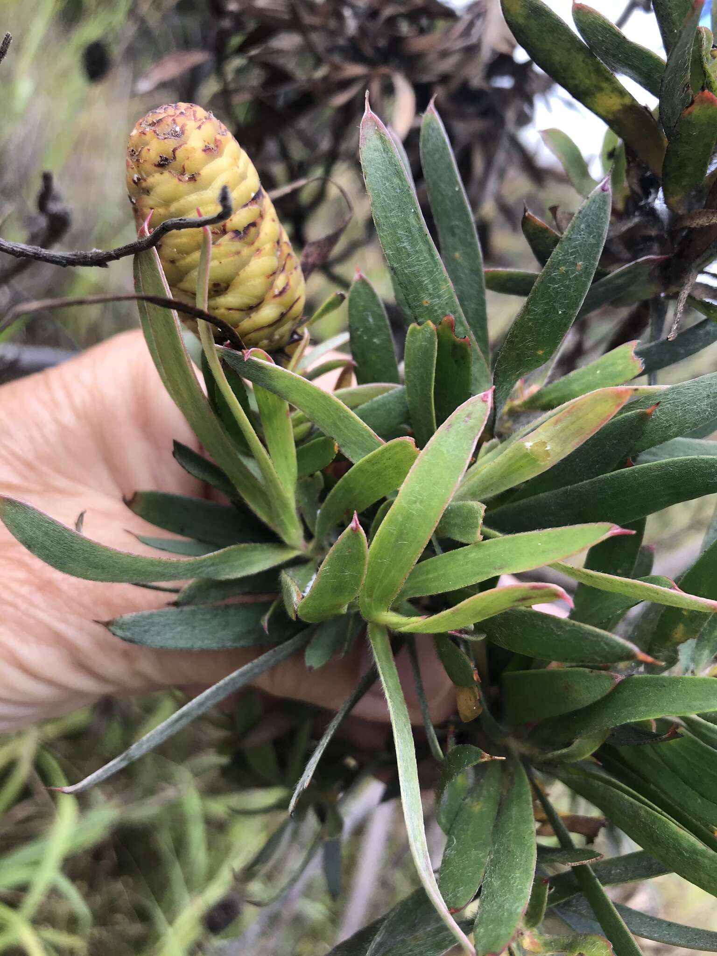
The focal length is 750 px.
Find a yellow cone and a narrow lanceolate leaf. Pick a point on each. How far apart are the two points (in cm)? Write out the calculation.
Yellow cone: pixel (240, 241), depth ≈ 13.0 cm
Narrow lanceolate leaf: pixel (409, 239), depth ≈ 13.2 cm
Offset across the image ≈ 2.9 cm
Depth offset = 13.2 - 13.0 = 0.2 cm
Distance = √(offset across the image² + depth offset²) = √(2.9² + 0.2²) = 2.9 cm
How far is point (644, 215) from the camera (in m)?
0.15
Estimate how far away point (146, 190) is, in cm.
12.5
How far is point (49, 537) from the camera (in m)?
0.13
